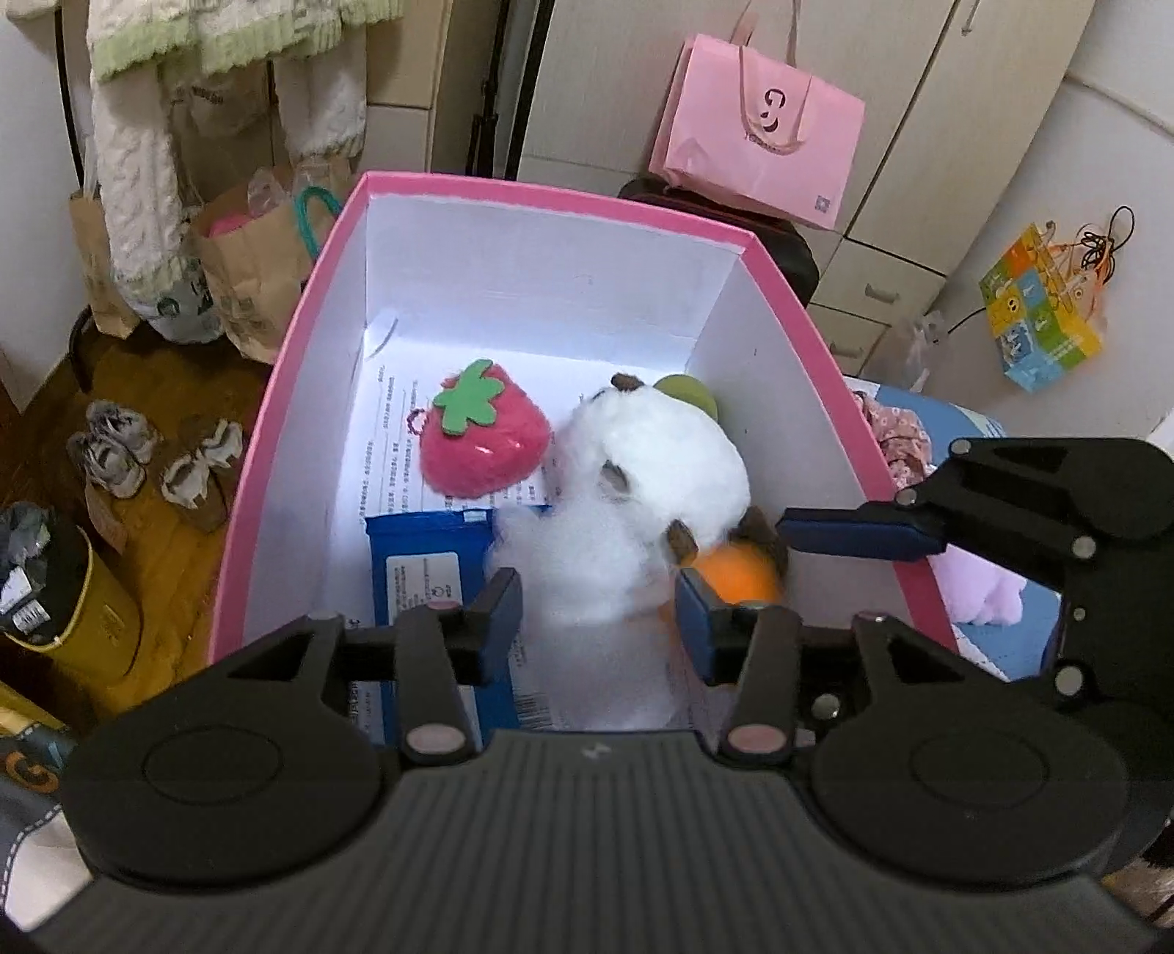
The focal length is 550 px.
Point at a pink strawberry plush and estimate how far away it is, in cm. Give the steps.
Location: (485, 434)
Endpoints: (426, 483), (525, 393)
Span in pixels = √((525 − 426)² + (483 − 393)²) = 134 px
Real span ≈ 6.0 cm
Depth = focal length × real span / span in pixels = 550 × 6.0 / 134 = 24.6 cm
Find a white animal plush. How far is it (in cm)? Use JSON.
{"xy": [661, 456], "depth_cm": 20.6}
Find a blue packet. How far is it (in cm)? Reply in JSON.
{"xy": [426, 566], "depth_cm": 21.2}
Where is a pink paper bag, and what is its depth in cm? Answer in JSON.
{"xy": [764, 147], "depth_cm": 74.0}
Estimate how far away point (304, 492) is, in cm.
16.7
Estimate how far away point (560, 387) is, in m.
0.308
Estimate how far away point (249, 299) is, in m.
0.757
